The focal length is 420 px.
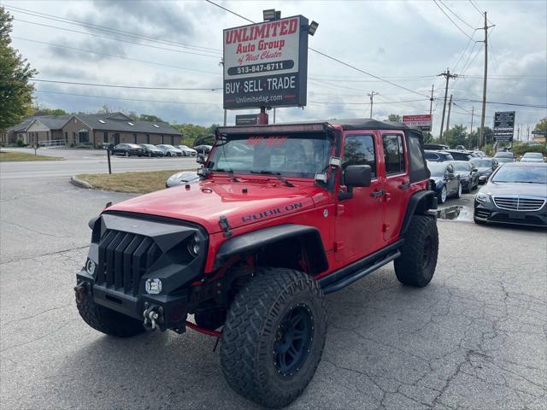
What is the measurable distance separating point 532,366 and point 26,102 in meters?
38.7

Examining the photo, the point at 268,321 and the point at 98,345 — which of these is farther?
the point at 98,345

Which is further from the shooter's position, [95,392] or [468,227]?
[468,227]

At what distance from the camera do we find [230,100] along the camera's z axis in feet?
45.7

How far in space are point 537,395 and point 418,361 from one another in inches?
32.7

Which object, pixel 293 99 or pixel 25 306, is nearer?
pixel 25 306

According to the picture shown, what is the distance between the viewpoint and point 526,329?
4121 mm

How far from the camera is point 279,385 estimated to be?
8.96 feet

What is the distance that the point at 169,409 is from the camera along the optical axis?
280 cm

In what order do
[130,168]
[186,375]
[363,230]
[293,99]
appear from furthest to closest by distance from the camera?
1. [130,168]
2. [293,99]
3. [363,230]
4. [186,375]

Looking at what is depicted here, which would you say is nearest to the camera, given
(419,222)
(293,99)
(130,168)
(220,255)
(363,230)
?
(220,255)

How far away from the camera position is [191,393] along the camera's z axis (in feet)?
9.78

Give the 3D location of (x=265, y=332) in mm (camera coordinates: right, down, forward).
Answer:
(-51, 795, 2623)

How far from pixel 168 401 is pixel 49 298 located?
2.57 metres

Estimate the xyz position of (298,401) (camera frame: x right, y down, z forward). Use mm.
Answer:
(175, 1359, 2922)

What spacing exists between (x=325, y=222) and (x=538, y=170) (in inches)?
348

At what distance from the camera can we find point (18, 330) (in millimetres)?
3957

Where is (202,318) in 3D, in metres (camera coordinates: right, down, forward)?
(-0.58, 0.92, 3.42)

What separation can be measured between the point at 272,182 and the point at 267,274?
114 cm

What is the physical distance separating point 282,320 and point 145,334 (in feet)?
5.53

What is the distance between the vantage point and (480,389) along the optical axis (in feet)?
10.1

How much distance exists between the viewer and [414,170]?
5242 mm

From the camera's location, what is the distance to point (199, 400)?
9.52ft
